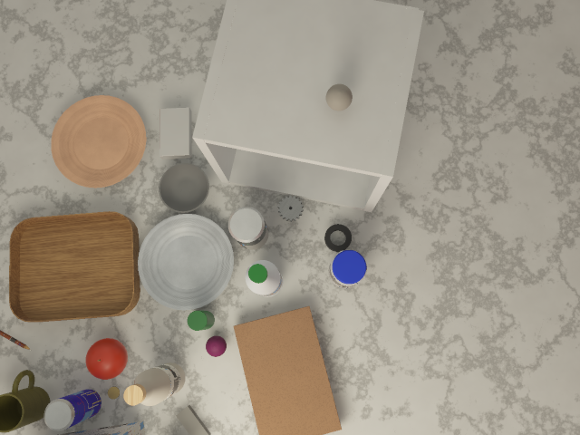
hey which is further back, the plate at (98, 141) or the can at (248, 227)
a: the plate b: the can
a
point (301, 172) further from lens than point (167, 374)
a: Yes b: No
a
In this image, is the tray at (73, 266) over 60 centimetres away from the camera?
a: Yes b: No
a
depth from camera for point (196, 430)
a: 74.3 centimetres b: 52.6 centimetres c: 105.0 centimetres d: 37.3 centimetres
c
